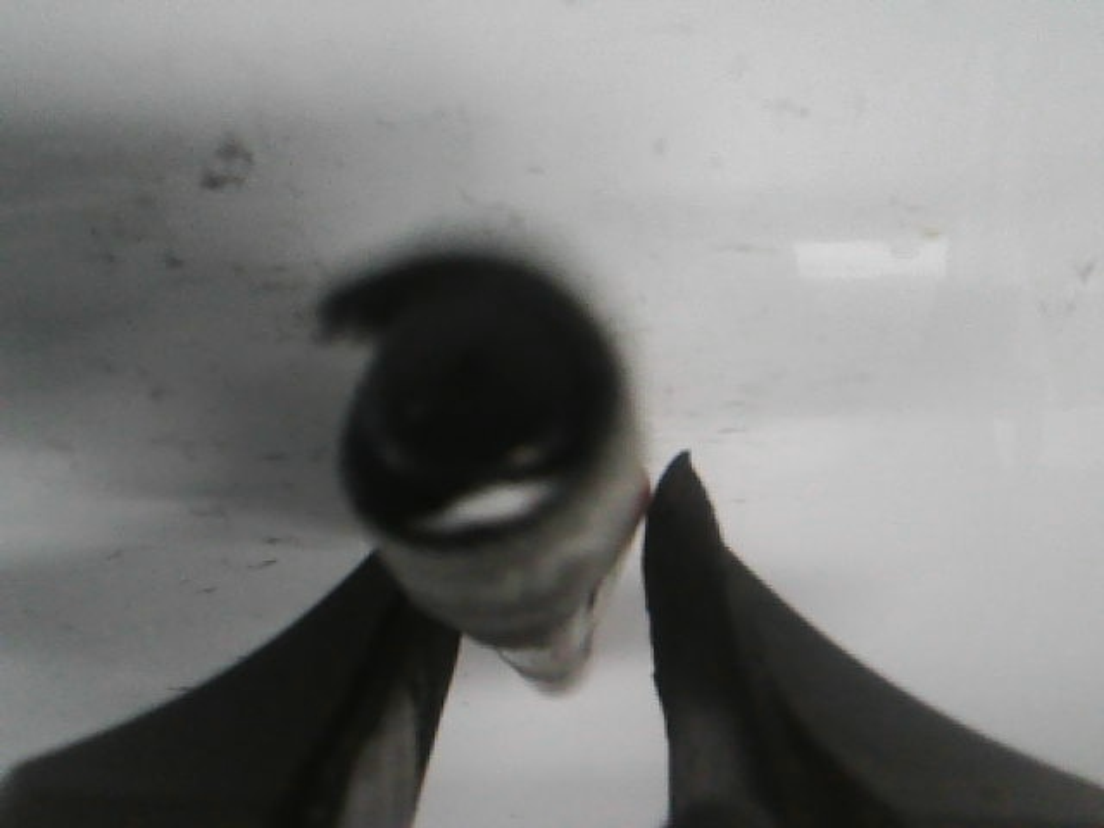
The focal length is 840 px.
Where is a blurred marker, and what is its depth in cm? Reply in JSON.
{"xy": [473, 397], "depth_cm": 10.1}
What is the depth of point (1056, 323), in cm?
11.5
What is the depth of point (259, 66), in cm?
8.4
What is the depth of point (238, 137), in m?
0.089
